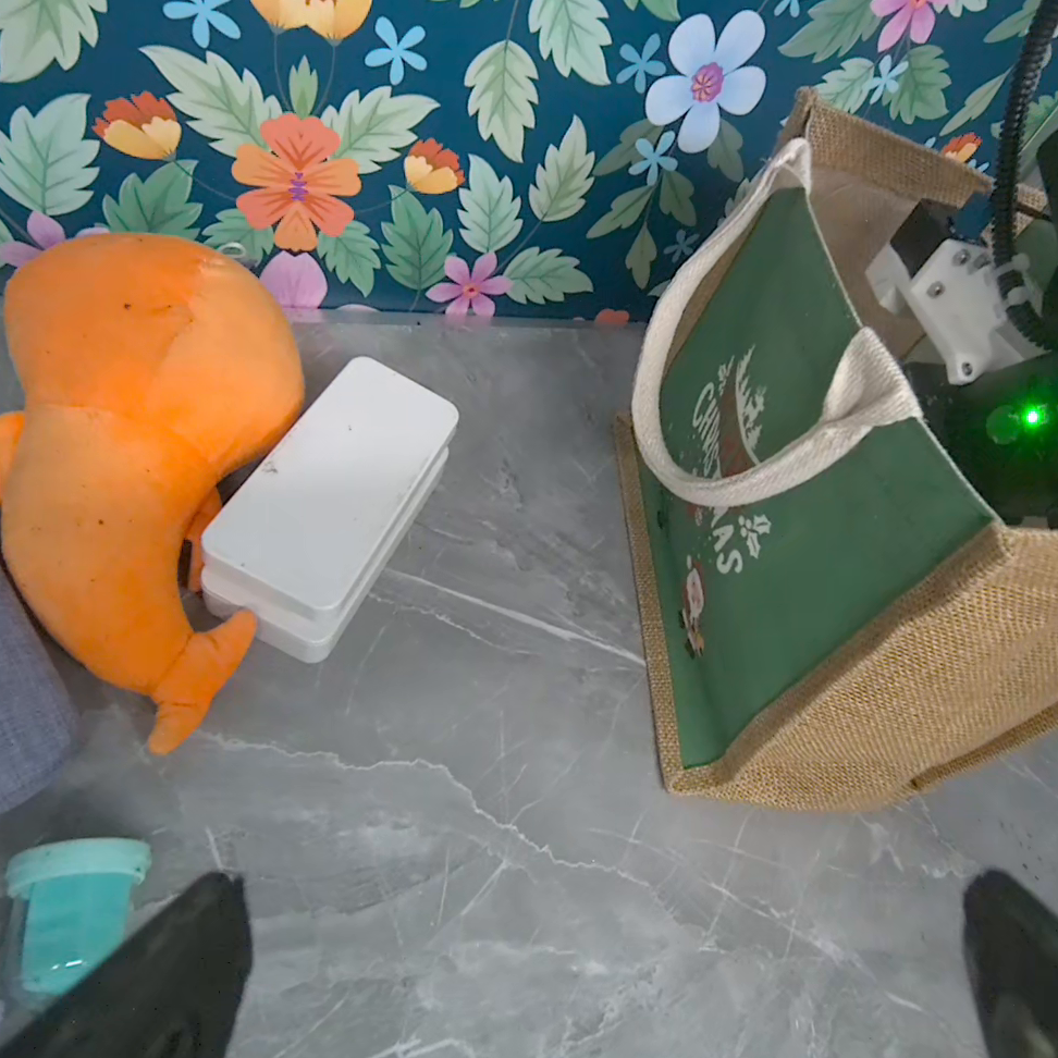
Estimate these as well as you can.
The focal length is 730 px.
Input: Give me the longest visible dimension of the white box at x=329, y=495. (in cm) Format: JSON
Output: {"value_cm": 13.7}
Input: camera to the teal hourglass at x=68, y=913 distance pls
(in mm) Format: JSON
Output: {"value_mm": 255}
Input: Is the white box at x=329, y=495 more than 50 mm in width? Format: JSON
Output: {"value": true}
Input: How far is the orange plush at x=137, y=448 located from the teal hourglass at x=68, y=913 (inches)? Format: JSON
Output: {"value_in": 6.6}
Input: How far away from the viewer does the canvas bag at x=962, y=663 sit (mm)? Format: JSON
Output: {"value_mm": 297}
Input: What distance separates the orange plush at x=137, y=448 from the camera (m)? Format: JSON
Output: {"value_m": 0.313}
